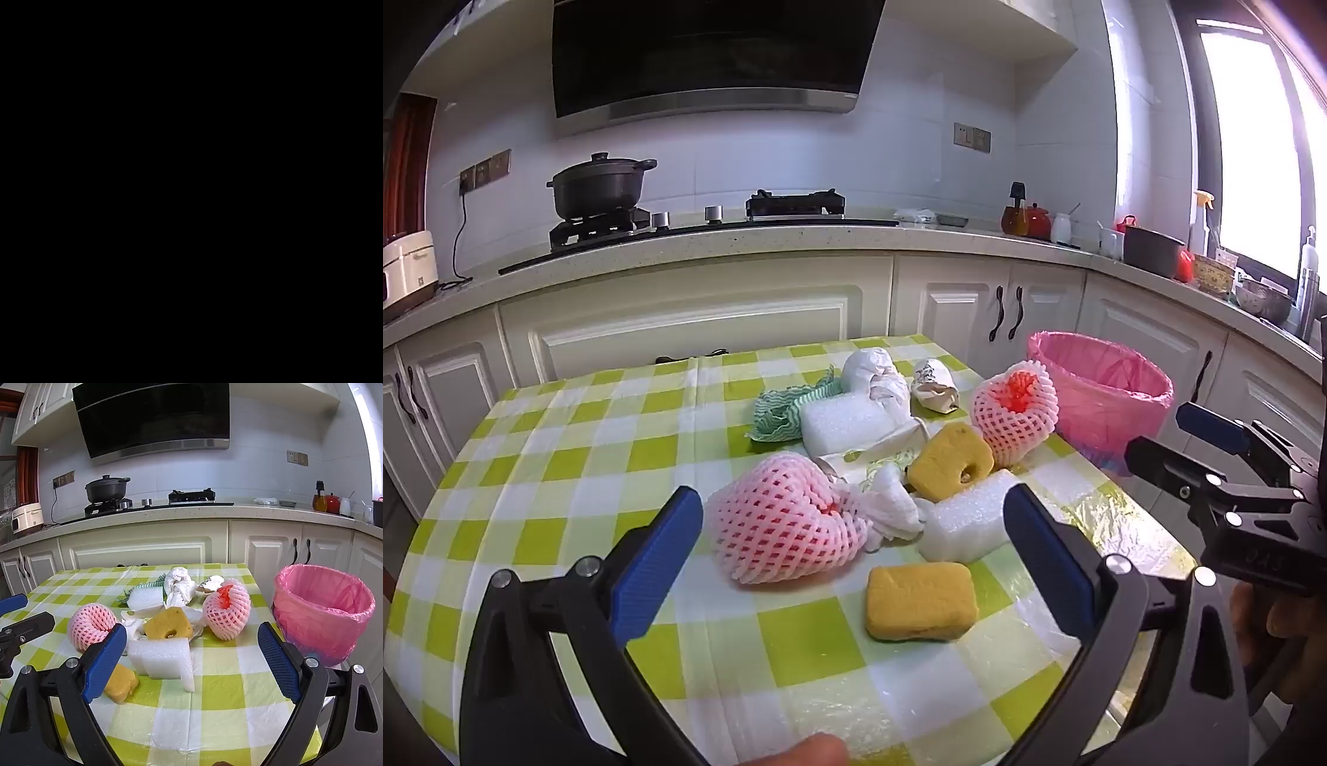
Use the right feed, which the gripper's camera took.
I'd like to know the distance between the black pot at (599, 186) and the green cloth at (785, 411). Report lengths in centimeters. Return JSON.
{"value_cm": 66.3}
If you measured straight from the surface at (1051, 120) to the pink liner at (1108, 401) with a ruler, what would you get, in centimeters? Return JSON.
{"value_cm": 126.7}
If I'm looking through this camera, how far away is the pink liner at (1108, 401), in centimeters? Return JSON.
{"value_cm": 34.6}
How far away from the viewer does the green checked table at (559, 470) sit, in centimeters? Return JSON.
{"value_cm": 29.5}
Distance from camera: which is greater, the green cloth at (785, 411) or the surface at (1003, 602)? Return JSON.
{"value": "green cloth at (785, 411)"}
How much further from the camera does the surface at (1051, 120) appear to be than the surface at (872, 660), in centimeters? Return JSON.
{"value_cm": 76.2}
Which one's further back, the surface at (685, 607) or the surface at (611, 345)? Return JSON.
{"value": "surface at (611, 345)"}
